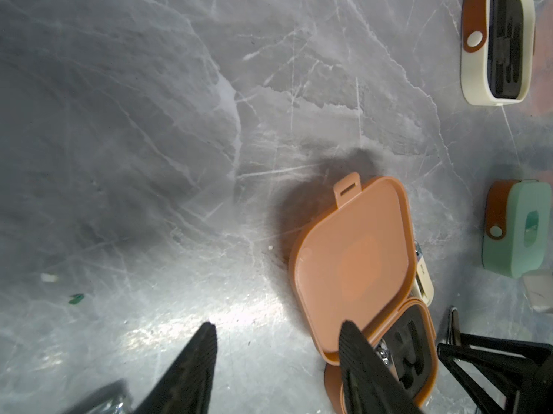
L/R offset from the fingertips to the mint green case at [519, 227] (centimeters): 27.1 right
distance camera to the mint green case (centimeters): 28.2
